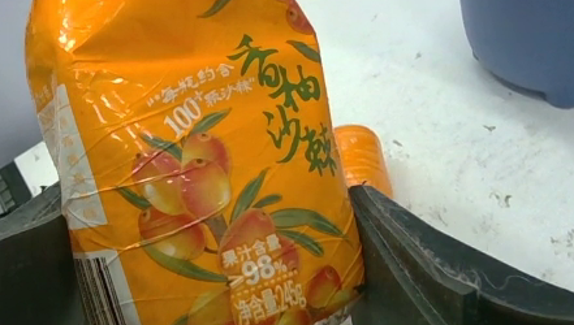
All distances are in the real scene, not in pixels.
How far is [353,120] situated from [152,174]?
564 mm

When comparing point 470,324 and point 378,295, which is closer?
point 470,324

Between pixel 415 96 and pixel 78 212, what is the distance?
0.589 m

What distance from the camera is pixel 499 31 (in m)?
0.573

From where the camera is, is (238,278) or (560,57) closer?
(238,278)

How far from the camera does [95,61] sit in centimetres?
9.8

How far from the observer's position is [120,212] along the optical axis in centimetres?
9.8

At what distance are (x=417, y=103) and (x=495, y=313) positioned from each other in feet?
1.947

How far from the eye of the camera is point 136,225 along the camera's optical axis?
0.321 feet

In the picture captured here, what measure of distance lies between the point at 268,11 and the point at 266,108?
2.3 centimetres

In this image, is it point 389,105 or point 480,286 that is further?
point 389,105

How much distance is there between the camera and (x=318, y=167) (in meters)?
0.114

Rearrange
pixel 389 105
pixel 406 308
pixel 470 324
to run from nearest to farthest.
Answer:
pixel 470 324 → pixel 406 308 → pixel 389 105

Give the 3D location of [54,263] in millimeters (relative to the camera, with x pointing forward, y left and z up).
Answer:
(106, 45, -19)

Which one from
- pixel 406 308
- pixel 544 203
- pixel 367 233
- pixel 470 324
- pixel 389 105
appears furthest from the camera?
pixel 389 105

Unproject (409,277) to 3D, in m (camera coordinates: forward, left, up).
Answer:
(0.097, -0.020, -0.019)

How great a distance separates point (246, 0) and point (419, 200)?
1.510 feet

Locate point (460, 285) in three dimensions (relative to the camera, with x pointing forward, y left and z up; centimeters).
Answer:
(8.4, -2.4, -1.7)

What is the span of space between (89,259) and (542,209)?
483 millimetres

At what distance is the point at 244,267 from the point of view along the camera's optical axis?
0.331 feet

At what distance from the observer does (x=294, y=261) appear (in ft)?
0.346

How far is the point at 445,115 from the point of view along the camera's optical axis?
62.4 centimetres

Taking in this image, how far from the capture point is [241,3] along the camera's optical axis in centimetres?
11.3
